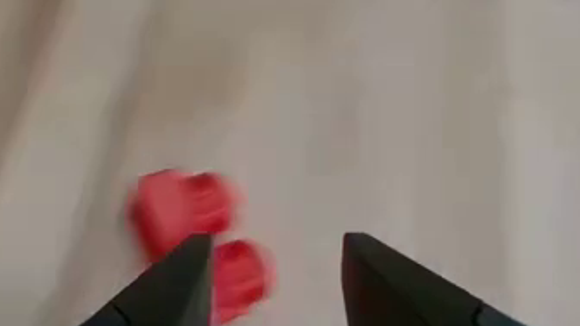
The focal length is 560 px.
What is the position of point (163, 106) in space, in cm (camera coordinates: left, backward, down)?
(6.1, -26.1, -2.7)

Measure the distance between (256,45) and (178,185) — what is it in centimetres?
10.2

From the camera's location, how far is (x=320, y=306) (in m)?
0.242

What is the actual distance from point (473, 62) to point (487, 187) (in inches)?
2.87

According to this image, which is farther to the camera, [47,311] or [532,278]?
[532,278]

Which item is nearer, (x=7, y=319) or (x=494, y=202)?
(x=7, y=319)

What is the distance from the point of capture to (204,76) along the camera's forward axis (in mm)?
273

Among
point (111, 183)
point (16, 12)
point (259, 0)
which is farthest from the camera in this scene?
point (259, 0)

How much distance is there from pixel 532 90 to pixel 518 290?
11.3 centimetres

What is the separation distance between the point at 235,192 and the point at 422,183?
9.2cm

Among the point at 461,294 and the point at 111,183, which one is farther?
the point at 111,183

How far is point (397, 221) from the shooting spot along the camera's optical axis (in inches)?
10.52

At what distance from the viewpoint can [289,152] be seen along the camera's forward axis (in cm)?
26.8

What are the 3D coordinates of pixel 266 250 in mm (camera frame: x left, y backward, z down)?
(11, -246, 39)

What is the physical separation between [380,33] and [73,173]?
17.8cm

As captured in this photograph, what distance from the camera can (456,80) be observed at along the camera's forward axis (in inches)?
12.16

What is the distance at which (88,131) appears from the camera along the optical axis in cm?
24.7

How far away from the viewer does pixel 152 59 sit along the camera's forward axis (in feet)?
0.885

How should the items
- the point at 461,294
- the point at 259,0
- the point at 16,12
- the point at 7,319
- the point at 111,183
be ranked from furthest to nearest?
1. the point at 259,0
2. the point at 16,12
3. the point at 111,183
4. the point at 7,319
5. the point at 461,294

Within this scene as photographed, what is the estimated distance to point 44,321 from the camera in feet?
0.695

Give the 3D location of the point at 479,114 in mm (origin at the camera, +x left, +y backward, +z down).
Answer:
(-97, -303, -25)

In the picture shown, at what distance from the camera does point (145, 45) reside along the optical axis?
27.2 centimetres

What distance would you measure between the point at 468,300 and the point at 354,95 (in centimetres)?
21.7
